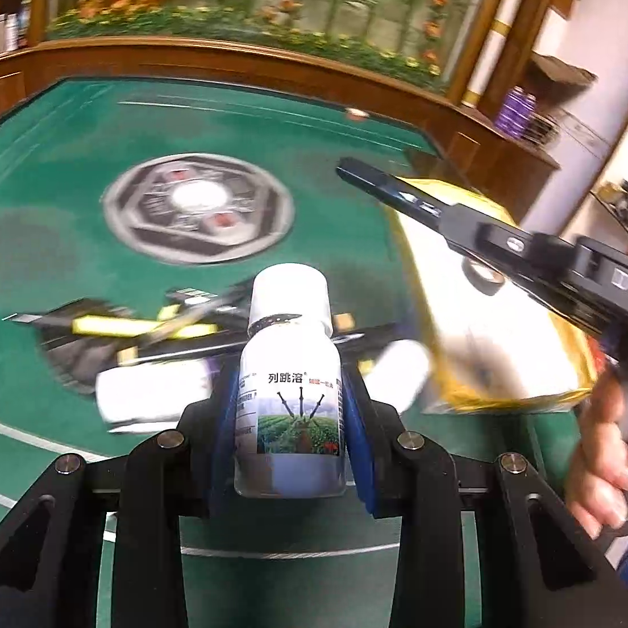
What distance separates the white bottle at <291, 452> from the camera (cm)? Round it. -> 9 centimetres
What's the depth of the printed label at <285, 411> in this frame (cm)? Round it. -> 9 centimetres
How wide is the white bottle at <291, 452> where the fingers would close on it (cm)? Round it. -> 3 centimetres
